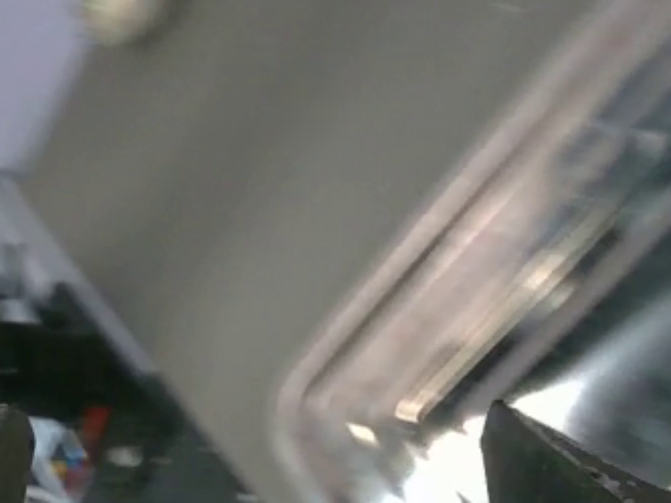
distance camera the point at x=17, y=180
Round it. ~73 cm
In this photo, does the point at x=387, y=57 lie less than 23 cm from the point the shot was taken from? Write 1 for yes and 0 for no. 0
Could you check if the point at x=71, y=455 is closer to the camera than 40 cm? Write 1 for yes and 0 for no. 0
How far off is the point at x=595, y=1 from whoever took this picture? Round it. ~38 cm
